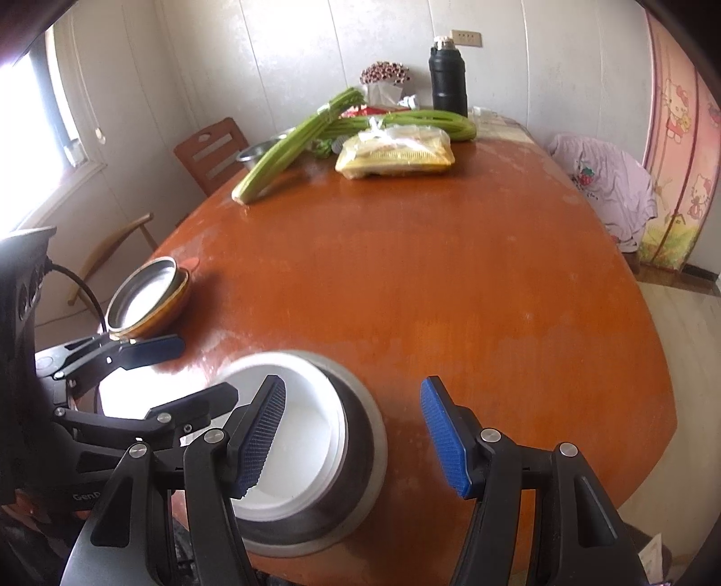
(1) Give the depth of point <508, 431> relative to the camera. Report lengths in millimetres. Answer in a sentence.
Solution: From the look of it, point <508, 431> is 173 millimetres from the camera.
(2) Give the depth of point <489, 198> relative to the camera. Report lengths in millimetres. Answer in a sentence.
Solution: From the look of it, point <489, 198> is 380 millimetres from the camera.
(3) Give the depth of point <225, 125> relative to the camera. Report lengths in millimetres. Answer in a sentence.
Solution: From the look of it, point <225, 125> is 1066 millimetres from the camera.
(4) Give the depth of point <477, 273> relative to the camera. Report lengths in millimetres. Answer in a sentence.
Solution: From the look of it, point <477, 273> is 281 millimetres from the camera.
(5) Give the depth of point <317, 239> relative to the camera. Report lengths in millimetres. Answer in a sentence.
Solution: From the look of it, point <317, 239> is 368 millimetres from the camera.
